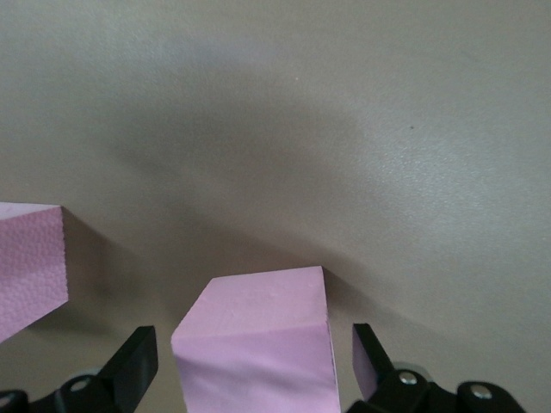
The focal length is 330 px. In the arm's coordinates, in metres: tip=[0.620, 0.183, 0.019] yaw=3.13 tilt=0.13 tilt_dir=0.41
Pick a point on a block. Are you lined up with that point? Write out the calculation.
Block: at (258, 340)
Where the gripper would land: (255, 329)
Offset right in the picture ≈ 0.009 m
Offset up in the picture ≈ 0.019 m, ignoring height (the point only appears below the landing spot because of the viewpoint)
Picture right, in the arm's axes = (cos(yaw), sin(yaw)) = (cos(3.13), sin(3.13)) = (-1.000, 0.012)
Picture up, in the arm's axes = (-sin(yaw), cos(yaw)) = (-0.012, -1.000)
Move = offset right · picture right + offset up · picture up = 0.009 · (-1.000, 0.012) + 0.019 · (-0.012, -1.000) = (-0.009, -0.019) m
New position = tip + move = (0.620, 0.183) + (-0.009, -0.019) = (0.611, 0.164) m
Distance to move = √((-0.009)² + (-0.019)²) = 0.021 m
Lined up (within 0.02 m)? 0.021 ≥ 0.02, so no
